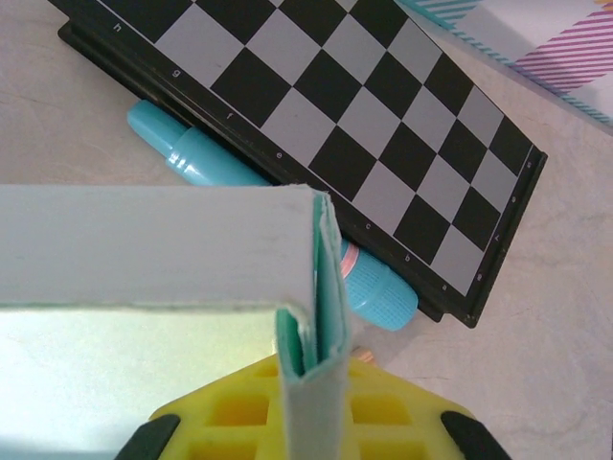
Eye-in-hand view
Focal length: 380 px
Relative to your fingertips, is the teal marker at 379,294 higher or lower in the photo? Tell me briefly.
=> In the photo, the teal marker at 379,294 appears higher than the fingertips.
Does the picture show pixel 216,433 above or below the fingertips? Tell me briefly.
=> Pixel 216,433 appears below the fingertips in the picture.
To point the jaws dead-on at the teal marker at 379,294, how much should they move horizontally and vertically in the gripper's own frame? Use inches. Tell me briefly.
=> You'd move 2.0 inches to the right and 3.2 inches down.
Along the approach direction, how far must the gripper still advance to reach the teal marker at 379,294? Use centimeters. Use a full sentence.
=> Counting only the direction the gripper points, the teal marker at 379,294 is ahead of the jaw tips by 14.7 centimeters.
